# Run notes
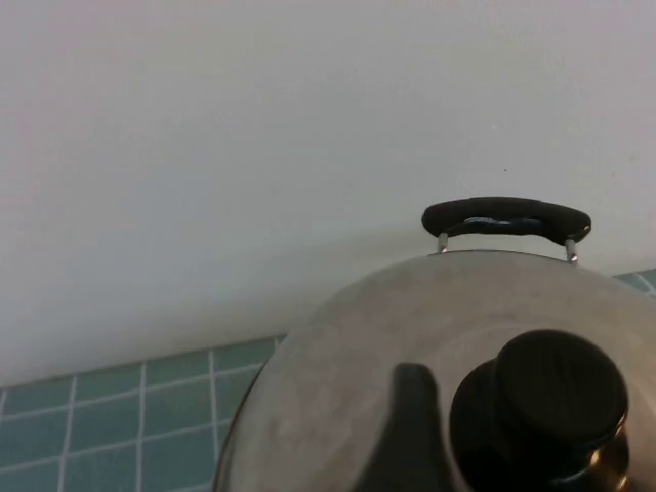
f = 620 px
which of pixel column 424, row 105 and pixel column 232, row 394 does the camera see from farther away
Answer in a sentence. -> Of pixel column 424, row 105 and pixel column 232, row 394, the camera is farther from pixel column 232, row 394.
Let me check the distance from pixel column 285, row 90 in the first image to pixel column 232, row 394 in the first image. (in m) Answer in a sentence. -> Pixel column 285, row 90 in the first image and pixel column 232, row 394 in the first image sit about 0.230 m from each other.
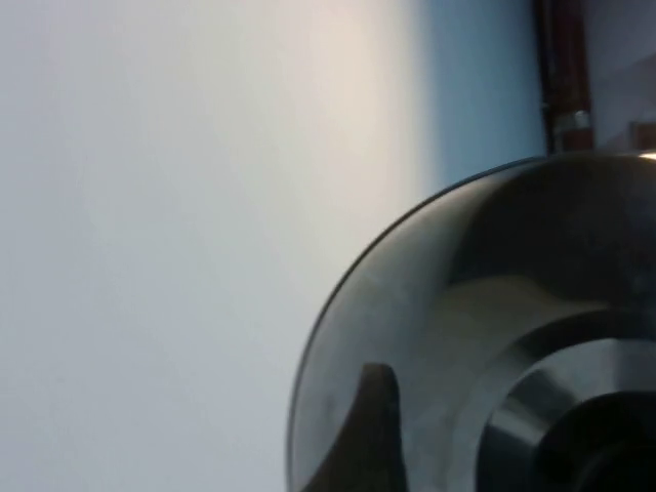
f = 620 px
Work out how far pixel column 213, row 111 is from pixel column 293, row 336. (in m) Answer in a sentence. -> The direct distance between pixel column 213, row 111 and pixel column 293, row 336 works out to 0.308 m.
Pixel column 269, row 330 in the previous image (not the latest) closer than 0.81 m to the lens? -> Yes.
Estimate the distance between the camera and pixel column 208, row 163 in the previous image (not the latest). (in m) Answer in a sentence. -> Measured from the camera, pixel column 208, row 163 in the previous image (not the latest) is 0.390 m away.
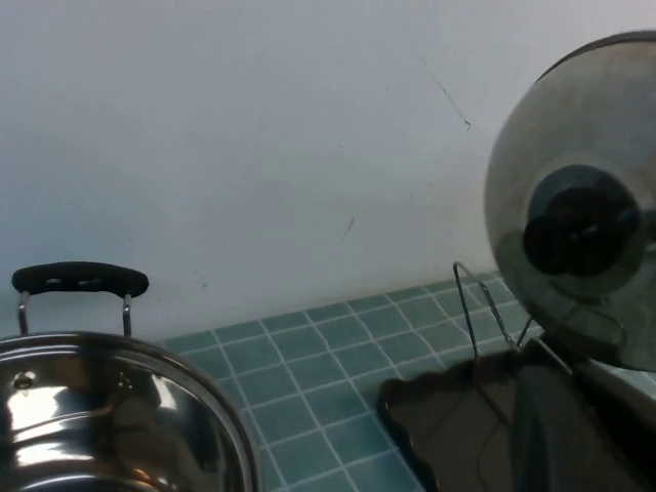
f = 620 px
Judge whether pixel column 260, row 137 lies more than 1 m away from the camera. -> No.
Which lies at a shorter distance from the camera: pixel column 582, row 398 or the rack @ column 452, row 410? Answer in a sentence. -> Looking at pixel column 582, row 398 and the rack @ column 452, row 410, what sits nearer the lens is pixel column 582, row 398.
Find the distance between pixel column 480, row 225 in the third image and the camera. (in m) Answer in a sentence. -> Pixel column 480, row 225 in the third image is at a depth of 0.697 m.
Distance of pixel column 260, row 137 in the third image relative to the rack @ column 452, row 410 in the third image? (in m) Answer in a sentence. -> The rack @ column 452, row 410 in the third image and pixel column 260, row 137 in the third image are 0.304 m apart.
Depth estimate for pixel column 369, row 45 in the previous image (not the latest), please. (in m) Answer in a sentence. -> The camera's distance to pixel column 369, row 45 in the previous image (not the latest) comes out to 1.118 m.
